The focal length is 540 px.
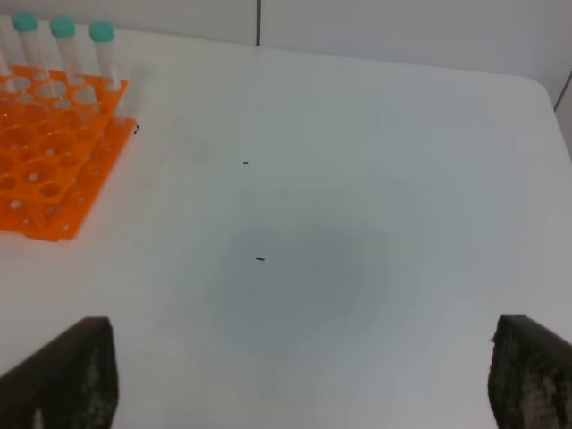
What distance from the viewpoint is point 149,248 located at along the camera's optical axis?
47.8 cm

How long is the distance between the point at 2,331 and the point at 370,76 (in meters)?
0.50

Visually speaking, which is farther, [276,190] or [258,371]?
[276,190]

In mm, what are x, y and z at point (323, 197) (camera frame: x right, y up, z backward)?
(36, 18, -538)

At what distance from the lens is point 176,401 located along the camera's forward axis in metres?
0.39

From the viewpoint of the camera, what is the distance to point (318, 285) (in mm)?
465

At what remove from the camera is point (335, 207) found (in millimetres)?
529

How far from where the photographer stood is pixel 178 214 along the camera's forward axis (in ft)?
1.67

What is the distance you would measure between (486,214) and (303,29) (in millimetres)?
333

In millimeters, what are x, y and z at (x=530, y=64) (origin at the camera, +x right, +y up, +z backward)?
(309, 192, -701)

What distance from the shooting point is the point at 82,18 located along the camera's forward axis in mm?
721

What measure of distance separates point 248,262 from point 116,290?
0.11 metres

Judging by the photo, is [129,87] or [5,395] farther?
[129,87]

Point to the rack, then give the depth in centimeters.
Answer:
(45, 171), 46.6 centimeters

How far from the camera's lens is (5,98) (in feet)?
1.65

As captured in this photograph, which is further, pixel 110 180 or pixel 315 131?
pixel 315 131

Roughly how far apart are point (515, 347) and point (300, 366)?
12.24 inches

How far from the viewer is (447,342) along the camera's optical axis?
0.44 meters
